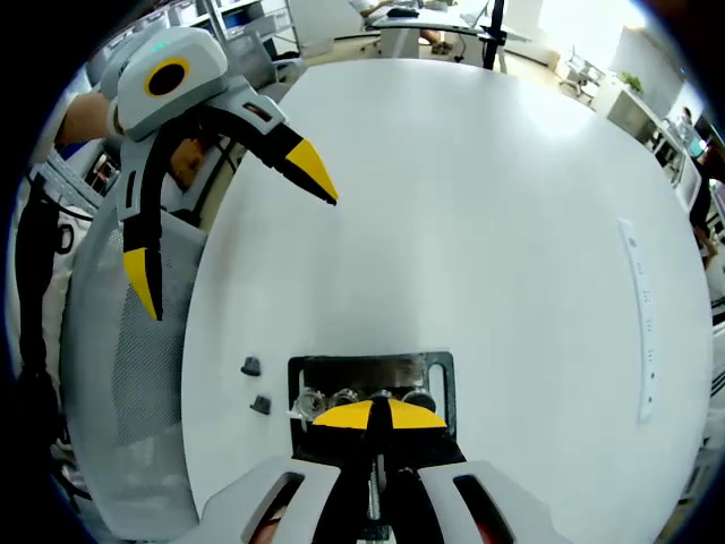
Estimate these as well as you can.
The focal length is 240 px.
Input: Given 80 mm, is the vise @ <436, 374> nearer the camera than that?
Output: no
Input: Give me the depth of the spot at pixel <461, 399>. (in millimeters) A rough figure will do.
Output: From the lens, the spot at pixel <461, 399> is about 175 mm away.
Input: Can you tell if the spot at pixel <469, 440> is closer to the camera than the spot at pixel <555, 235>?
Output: yes
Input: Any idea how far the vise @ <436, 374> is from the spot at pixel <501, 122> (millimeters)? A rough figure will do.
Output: Straight-line distance, the vise @ <436, 374> to the spot at pixel <501, 122>: 371 mm.
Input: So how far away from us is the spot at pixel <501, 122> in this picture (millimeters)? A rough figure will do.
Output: The z-distance from the camera to the spot at pixel <501, 122> is 271 mm.
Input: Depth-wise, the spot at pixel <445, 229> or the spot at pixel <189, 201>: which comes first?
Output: Of the spot at pixel <445, 229> and the spot at pixel <189, 201>, the shallower in depth is the spot at pixel <445, 229>.
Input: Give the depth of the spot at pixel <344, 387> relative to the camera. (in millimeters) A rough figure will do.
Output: The distance from the camera to the spot at pixel <344, 387> is 146 mm.
